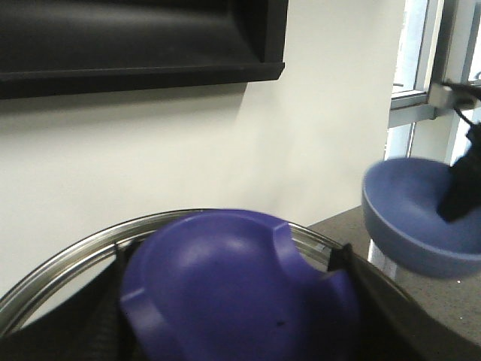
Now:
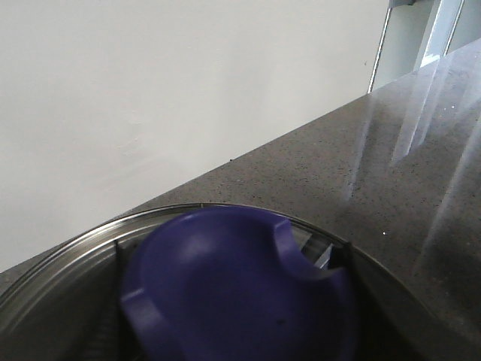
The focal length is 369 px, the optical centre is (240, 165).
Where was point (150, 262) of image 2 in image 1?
on the gripper
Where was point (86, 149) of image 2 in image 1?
hidden
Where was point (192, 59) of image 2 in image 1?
[231, 177]
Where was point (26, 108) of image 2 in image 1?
[129, 209]
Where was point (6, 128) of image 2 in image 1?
[116, 221]
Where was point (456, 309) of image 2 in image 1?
out of view
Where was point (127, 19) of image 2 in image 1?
[192, 155]
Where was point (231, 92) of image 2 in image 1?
[258, 198]
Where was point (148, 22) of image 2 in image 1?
[204, 157]
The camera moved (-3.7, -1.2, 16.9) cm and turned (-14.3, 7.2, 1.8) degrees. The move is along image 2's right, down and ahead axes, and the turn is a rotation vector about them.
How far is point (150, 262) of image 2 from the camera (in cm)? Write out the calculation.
In image 1: it moves with the camera, so can't triangulate
Estimated depth ≈ 9.6 cm
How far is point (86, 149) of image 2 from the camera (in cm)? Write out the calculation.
In image 1: hidden, so can't triangulate
Estimated depth ≈ 34.1 cm
